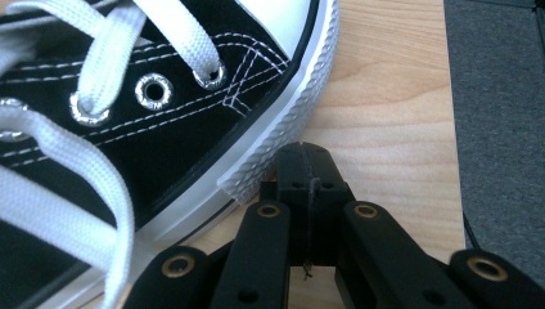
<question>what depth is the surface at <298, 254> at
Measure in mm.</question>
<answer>Estimated at 80 mm.</answer>
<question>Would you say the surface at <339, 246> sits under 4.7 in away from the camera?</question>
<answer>Yes</answer>
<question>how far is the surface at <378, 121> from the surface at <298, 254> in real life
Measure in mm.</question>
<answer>About 75 mm, straight-line.</answer>
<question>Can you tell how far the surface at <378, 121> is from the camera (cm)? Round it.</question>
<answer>Around 13 cm.</answer>
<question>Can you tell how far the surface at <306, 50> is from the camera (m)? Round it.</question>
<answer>Roughly 0.09 m from the viewpoint.</answer>
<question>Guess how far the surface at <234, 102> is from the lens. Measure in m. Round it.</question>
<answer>0.09 m.</answer>
